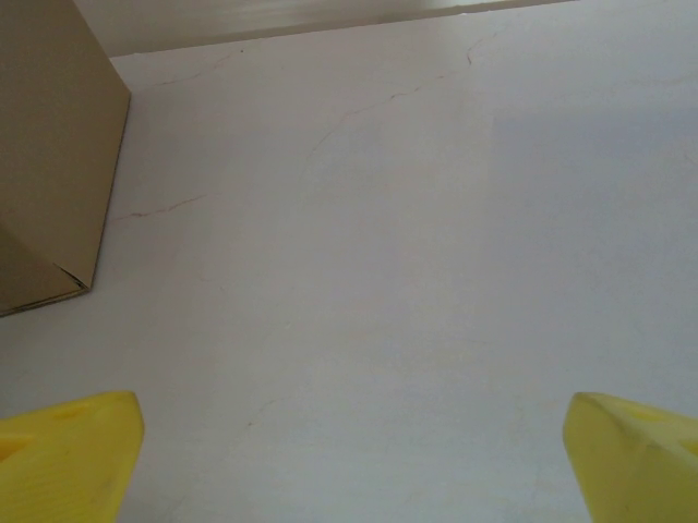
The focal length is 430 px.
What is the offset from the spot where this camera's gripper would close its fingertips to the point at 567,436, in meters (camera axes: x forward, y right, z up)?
(0.000, 0.048, -0.005)

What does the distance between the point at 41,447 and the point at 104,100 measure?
314 millimetres

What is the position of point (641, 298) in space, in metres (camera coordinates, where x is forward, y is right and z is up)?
(0.173, 0.120, -0.015)

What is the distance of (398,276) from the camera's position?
202 millimetres

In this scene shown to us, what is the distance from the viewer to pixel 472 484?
0.143 metres

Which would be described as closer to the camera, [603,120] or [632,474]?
[632,474]

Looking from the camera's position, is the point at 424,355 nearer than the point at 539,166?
Yes

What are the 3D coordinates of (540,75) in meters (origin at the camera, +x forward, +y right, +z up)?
(0.284, 0.129, 0.124)

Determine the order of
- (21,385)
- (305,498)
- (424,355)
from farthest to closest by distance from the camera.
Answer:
(21,385), (424,355), (305,498)

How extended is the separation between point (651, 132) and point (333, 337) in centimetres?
20.6

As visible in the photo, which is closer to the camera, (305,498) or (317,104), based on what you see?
(305,498)

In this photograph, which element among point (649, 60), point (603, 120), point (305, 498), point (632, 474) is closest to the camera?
point (632, 474)

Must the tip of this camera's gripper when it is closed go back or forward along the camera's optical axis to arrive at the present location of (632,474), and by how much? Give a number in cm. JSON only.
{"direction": "back", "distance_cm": 2.0}

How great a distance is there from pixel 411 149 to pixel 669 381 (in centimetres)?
17.1

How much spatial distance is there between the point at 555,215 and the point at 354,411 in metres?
0.134

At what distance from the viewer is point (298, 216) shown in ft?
0.785

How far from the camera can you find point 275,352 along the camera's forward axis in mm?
188

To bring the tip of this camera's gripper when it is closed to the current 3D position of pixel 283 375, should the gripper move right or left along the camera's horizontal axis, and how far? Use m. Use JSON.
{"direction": "left", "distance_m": 0.028}

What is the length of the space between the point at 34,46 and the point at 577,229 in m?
0.311

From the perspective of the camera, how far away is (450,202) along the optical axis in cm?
22.5

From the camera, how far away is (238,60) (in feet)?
1.251

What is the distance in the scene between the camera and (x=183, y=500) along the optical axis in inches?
6.14

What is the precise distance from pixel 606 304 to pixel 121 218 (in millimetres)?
268

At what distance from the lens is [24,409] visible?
19.3 cm

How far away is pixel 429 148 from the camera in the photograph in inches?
10.09

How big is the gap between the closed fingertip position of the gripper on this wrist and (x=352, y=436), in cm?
7.3

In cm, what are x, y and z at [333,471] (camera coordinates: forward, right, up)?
(15.3, -0.5, -7.6)
